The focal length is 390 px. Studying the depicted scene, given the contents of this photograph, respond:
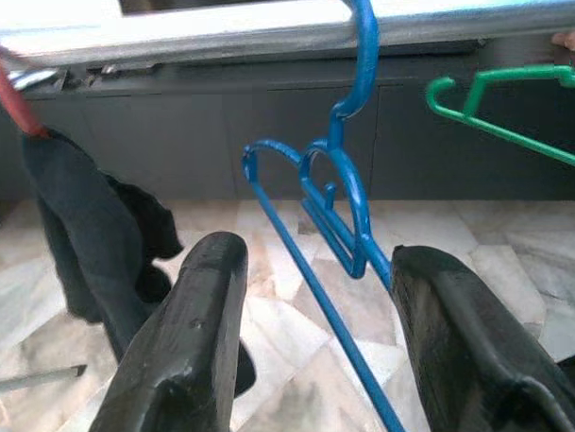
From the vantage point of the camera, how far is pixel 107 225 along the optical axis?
22.8 cm

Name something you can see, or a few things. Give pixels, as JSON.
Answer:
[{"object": "blue hanger", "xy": [344, 198]}]

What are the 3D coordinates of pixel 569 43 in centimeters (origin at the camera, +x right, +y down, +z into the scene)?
(67.9, -41.6, 92.5)

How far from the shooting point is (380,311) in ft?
3.417

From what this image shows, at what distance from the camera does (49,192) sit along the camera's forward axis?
215 millimetres

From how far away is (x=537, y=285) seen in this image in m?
1.071

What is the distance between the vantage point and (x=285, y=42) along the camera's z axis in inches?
6.69

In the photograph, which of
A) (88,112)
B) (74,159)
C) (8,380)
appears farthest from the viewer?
(88,112)

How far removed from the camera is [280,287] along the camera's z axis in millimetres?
1130

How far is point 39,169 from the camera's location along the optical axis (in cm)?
21.2

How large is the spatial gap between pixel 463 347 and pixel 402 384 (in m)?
0.933

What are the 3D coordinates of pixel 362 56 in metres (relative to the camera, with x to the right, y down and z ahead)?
(0.030, -0.065, 0.155)

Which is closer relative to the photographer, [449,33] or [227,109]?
[449,33]

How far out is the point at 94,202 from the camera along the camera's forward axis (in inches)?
8.75

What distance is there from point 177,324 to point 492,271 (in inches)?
48.41

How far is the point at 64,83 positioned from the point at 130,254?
0.933 meters

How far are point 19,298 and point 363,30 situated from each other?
1362 millimetres

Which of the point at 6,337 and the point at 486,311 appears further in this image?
the point at 6,337
